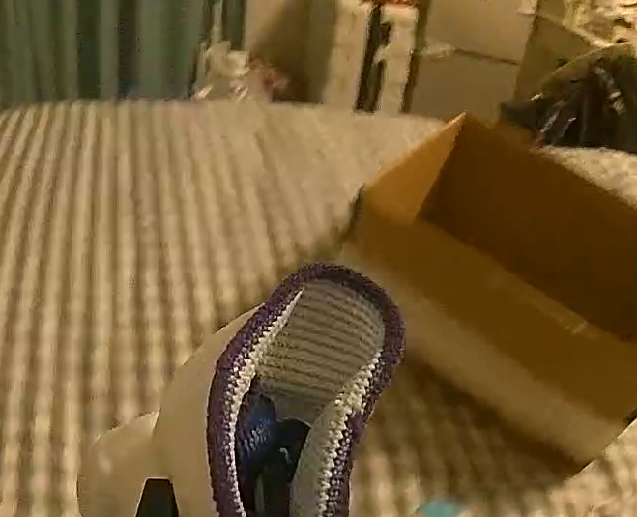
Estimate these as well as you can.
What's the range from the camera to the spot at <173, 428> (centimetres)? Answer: It's roughly 9.4 centimetres from the lens.
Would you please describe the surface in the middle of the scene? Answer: It is a soft-looking surface, like a bed, covered with a striped or checked light and dark cloth.
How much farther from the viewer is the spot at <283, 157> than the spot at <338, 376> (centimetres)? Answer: Estimated 48.2 centimetres.
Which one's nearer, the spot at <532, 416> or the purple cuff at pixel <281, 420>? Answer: The purple cuff at pixel <281, 420>, by the look of it.
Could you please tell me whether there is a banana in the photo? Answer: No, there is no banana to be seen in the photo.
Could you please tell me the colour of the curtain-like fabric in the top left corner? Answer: Green or teal
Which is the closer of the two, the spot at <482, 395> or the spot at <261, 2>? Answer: The spot at <482, 395> is the nearer one.
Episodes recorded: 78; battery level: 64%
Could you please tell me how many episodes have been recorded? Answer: So far, 78 episodes have been recorded.
